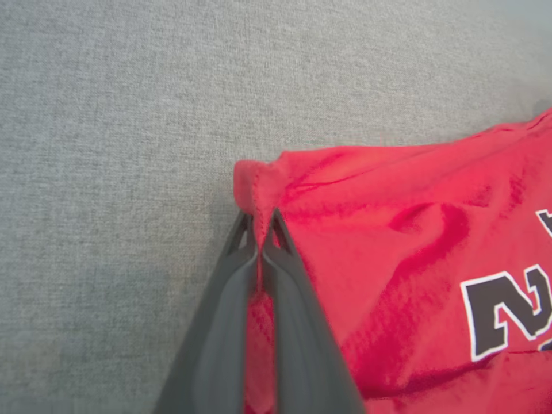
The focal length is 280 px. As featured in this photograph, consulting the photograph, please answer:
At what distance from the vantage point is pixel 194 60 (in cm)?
13.5

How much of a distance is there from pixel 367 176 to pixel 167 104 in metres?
0.105

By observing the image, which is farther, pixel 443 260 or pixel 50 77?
pixel 443 260

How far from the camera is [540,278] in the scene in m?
0.185

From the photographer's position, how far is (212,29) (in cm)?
14.2

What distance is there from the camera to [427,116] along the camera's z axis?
0.182 metres

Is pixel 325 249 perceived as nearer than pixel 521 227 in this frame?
Yes

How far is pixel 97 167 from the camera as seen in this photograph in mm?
109

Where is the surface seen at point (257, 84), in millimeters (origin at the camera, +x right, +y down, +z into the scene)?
(-9, -63, 144)

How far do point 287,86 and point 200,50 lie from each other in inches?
1.89

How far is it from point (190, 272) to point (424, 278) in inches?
4.62

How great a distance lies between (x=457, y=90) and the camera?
199mm

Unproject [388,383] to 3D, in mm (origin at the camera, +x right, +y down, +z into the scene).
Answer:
(50, 78, 129)

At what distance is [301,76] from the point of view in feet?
0.509

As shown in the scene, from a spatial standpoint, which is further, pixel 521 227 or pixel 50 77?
pixel 521 227

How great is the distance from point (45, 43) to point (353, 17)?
17.5 cm

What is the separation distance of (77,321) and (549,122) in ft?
1.081

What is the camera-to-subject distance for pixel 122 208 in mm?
109

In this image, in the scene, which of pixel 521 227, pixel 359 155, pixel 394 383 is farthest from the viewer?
pixel 521 227

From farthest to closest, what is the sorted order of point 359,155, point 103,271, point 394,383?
point 359,155
point 394,383
point 103,271

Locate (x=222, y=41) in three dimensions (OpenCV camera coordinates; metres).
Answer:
(-0.028, -0.087, 0.143)

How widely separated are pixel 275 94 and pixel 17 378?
0.525 feet

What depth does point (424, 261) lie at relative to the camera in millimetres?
155
